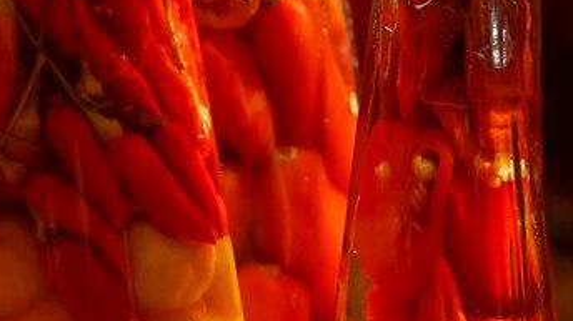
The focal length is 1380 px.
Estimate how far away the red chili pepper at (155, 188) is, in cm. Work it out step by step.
Edge pixels: (116, 138), (196, 241)
Actual size ~ 3.4 cm
Size in pixels = sqrt((196 - 116)**2 + (241 - 138)**2) = 130 px
Distance from the camera = focal length * actual size / size in pixels = 1380 * 3.4 / 130 = 36.1 cm
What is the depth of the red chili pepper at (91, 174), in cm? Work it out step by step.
Edge pixels: (50, 103), (123, 225)
Actual size ~ 3.6 cm
Size in pixels = sqrt((123 - 50)**2 + (225 - 103)**2) = 142 px
Distance from the camera = focal length * actual size / size in pixels = 1380 * 3.6 / 142 = 35.0 cm
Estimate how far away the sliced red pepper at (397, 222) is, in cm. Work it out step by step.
Edge pixels: (417, 128), (394, 296)
Actual size ~ 4.6 cm
Size in pixels = sqrt((417 - 394)**2 + (296 - 128)**2) = 170 px
Distance from the camera = focal length * actual size / size in pixels = 1380 * 4.6 / 170 = 37.3 cm
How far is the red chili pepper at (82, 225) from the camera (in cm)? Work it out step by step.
Edge pixels: (23, 188), (126, 272)
Actual size ~ 3.4 cm
Size in pixels = sqrt((126 - 23)**2 + (272 - 188)**2) = 133 px
Distance from the camera = focal length * actual size / size in pixels = 1380 * 3.4 / 133 = 35.3 cm
